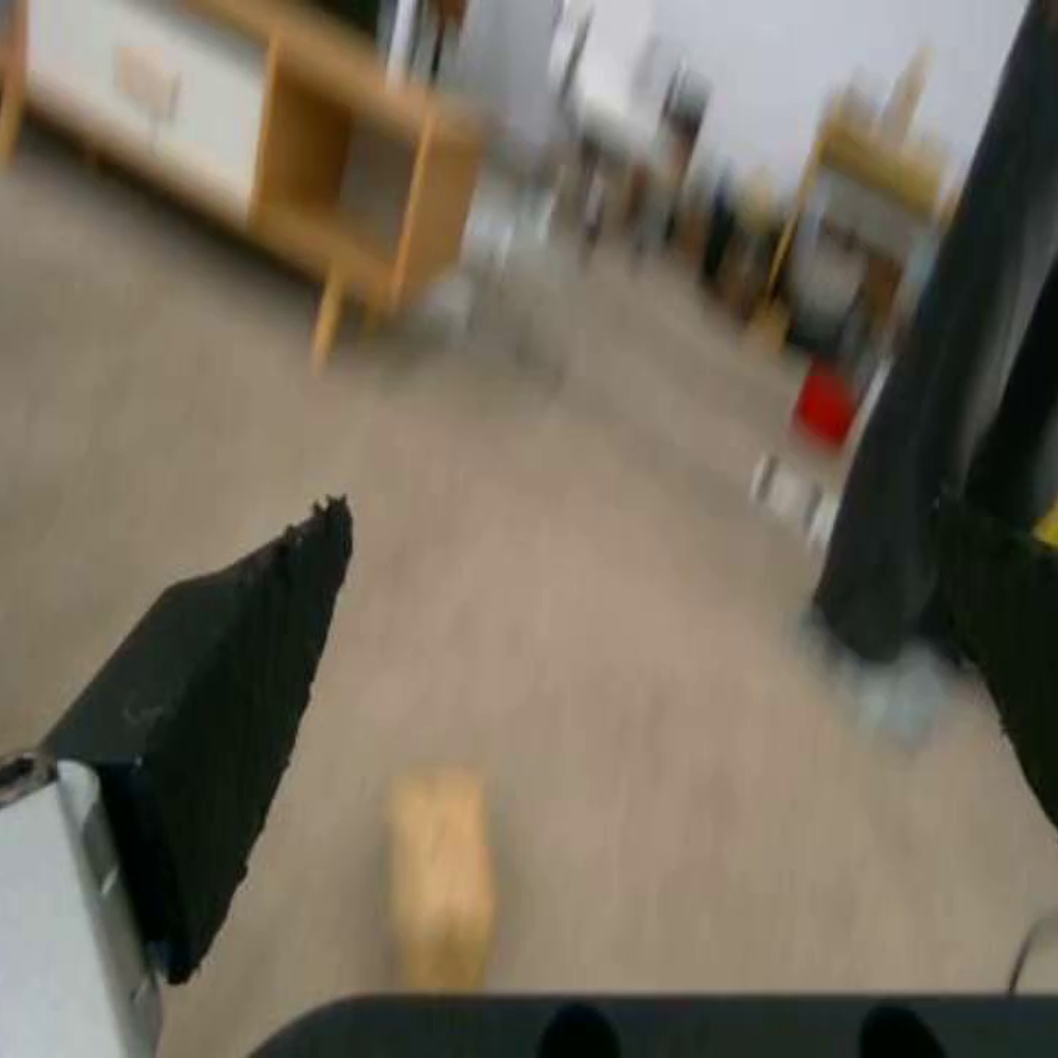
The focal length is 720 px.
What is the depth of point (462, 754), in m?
0.83
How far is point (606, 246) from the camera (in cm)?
343.9
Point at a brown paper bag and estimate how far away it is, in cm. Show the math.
Pixel: (441, 880)
Edge pixels: (388, 880), (494, 880)
Span in pixels = 494 - 388 = 106 px
True span: about 9.2 cm
Distance from the camera = focal length * true span / span in pixels = 720 * 9.2 / 106 = 62.5 cm
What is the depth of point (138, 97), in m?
1.21
